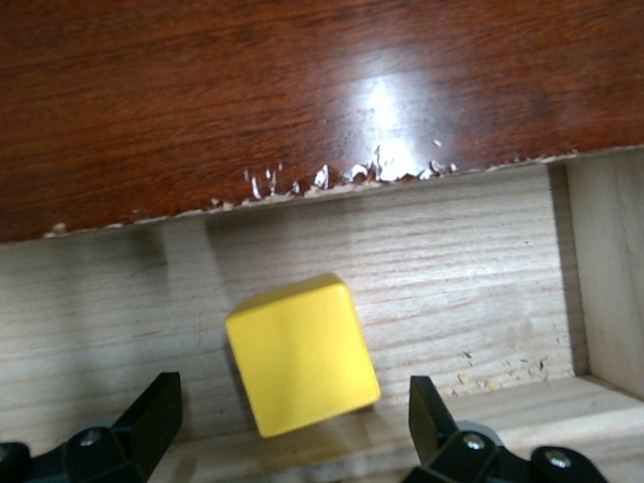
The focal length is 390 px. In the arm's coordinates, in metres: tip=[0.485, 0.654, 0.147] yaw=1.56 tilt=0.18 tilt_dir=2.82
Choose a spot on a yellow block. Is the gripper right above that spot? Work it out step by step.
Yellow block: pixel (302, 352)
Where the gripper would land: (298, 384)
Error right in the image ≈ 0.002 m
Error up in the image ≈ 0.017 m
Image right, in the arm's axes = (cos(yaw), sin(yaw)) = (cos(1.56), sin(1.56)) = (0.011, 1.000)
Image up, in the arm's axes = (-sin(yaw), cos(yaw)) = (-1.000, 0.011)
Move = error right * image right + error up * image up = 0.002 * (0.011, 1.000) + 0.017 * (-1.000, 0.011) = (-0.017, 0.002) m
Goal = tip + move = (0.485, 0.654) + (-0.017, 0.002) = (0.468, 0.656) m
Distance to move = sqrt((-0.017)^2 + 0.002^2) = 0.017 m
Lined up (within 0.02 m)? 0.017 < 0.02, so yes
